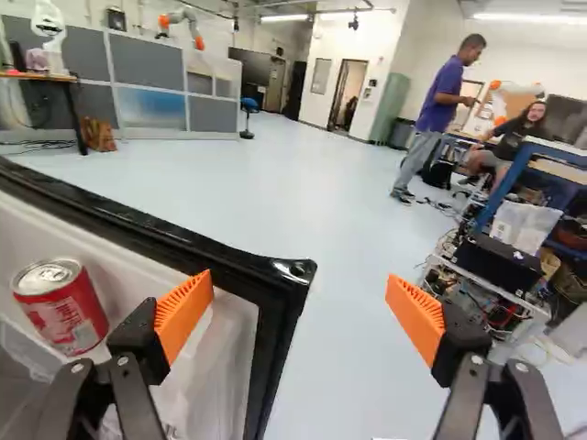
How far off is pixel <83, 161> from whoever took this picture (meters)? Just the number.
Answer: 2.19
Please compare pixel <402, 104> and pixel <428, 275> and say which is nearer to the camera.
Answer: pixel <428, 275>
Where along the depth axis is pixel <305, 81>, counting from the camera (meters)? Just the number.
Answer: 7.44
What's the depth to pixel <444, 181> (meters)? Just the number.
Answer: 3.94
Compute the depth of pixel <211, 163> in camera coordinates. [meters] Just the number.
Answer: 2.79
